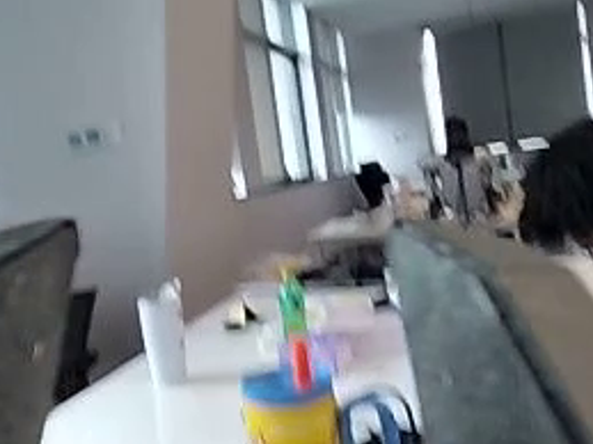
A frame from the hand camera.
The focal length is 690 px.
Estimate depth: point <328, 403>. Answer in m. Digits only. 0.600
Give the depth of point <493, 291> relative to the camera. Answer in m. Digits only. 0.072
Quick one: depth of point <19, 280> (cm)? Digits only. 7.7
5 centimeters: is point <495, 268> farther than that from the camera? yes
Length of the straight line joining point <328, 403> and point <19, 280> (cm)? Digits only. 54.7
